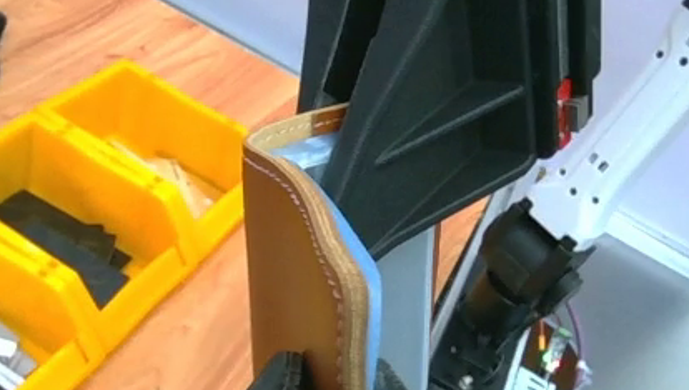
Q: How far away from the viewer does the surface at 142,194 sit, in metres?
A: 0.572 m
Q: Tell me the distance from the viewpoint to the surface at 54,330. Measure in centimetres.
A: 50.1 cm
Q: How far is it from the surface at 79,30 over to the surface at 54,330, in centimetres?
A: 43.9 cm
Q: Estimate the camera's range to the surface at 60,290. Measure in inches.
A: 18.8 in
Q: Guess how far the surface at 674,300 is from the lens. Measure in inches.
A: 32.8 in
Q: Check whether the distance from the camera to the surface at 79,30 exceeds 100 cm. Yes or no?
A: No
